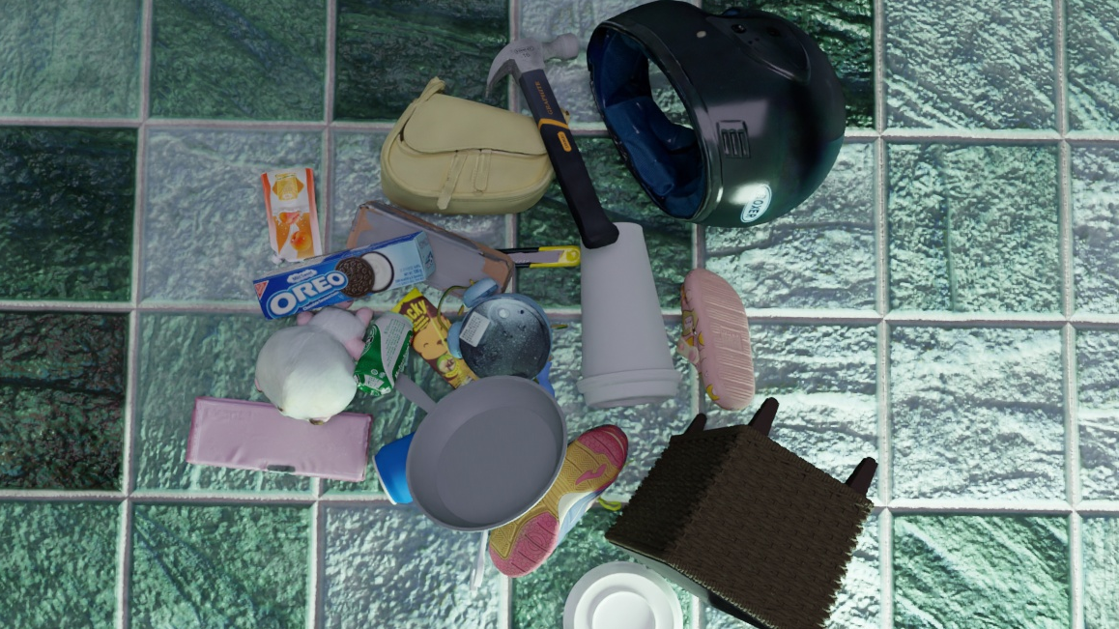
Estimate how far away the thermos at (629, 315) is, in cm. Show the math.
Opposite edges: (615, 223), (662, 400)
Real size across the view ≈ 23.4 cm
Size in the image = √((662 - 615)² + (400 - 223)²) = 183 px
Focal length ≈ 890 px
Distance = focal length × real size / size in the image = 890 × 23.4 / 183 = 113.8 cm
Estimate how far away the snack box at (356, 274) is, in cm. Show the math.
Opposite edges: (257, 298), (432, 251)
Real size across the view ≈ 23.0 cm
Size in the image = √((432 - 257)² + (298 - 251)²) = 181 px
Distance = focal length × real size / size in the image = 890 × 23.0 / 181 = 113.1 cm
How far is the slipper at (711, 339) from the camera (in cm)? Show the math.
Opposite edges: (706, 269), (720, 407)
Real size across the view ≈ 18.0 cm
Size in the image = √((720 - 706)² + (407 - 269)²) = 139 px
Distance = focal length × real size / size in the image = 890 × 18.0 / 139 = 115.3 cm
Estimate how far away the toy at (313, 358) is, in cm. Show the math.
Opposite edges: (257, 358), (359, 357)
Real size across the view ≈ 13.2 cm
Size in the image = √((359 - 257)² + (358 - 357)²) = 102 px
Distance = focal length × real size / size in the image = 890 × 13.2 / 102 = 115.2 cm
